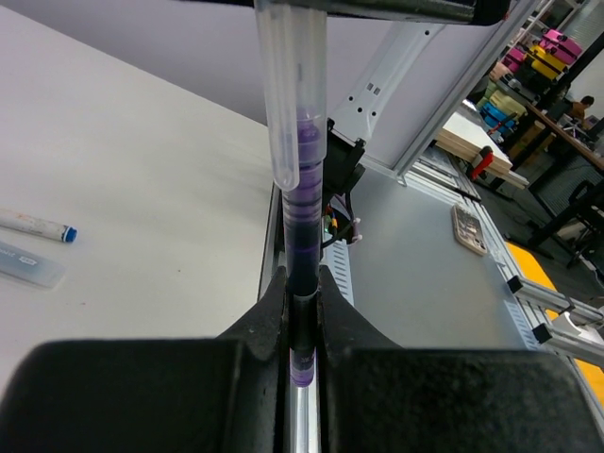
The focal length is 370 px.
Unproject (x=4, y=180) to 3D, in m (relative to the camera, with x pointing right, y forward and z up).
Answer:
(-0.314, 0.378, 0.049)

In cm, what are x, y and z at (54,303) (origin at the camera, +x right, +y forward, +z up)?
(-22.0, 31.8, -6.6)

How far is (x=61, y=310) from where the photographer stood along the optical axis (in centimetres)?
31.6

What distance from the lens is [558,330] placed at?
0.642 meters

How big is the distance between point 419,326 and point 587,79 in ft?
16.552

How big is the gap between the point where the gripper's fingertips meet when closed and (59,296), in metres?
0.282

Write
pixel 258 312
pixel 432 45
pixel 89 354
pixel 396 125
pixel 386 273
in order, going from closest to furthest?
pixel 89 354 → pixel 258 312 → pixel 386 273 → pixel 432 45 → pixel 396 125

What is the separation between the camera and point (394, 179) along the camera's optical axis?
841 millimetres

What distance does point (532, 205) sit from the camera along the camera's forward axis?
4.192 metres

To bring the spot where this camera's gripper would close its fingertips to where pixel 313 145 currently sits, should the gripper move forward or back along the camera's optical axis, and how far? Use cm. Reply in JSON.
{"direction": "back", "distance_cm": 6.6}

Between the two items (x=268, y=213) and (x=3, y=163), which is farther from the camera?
(x=268, y=213)

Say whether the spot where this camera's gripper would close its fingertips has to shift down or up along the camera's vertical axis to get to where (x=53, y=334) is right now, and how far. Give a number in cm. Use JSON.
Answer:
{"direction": "down", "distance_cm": 6.9}

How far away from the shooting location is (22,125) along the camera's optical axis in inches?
17.44

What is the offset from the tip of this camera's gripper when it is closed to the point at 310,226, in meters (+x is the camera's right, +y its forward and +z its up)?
(0.002, -0.052, 0.019)

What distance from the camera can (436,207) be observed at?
0.839 meters

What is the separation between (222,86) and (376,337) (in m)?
0.765

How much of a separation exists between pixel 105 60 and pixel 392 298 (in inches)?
24.49

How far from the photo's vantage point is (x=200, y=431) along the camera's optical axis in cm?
3.7

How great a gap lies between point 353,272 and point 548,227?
11.804 ft

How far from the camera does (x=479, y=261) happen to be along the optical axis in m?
0.752

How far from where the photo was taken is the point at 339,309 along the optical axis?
3.87 inches

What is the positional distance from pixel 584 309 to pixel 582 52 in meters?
4.683

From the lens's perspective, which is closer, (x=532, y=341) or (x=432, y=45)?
(x=532, y=341)

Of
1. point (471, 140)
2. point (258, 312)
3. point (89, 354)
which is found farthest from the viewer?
point (471, 140)

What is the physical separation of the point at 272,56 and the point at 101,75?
2.154ft

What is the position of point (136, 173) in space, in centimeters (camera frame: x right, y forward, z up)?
(-22.1, 47.5, 7.1)

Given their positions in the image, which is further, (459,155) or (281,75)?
(459,155)
